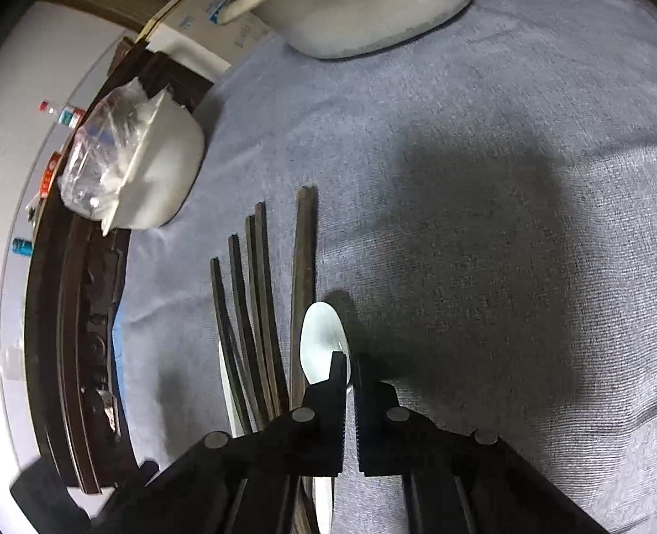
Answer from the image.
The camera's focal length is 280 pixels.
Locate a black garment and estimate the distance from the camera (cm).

I can't see the black garment here.

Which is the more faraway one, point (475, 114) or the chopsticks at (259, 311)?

The chopsticks at (259, 311)

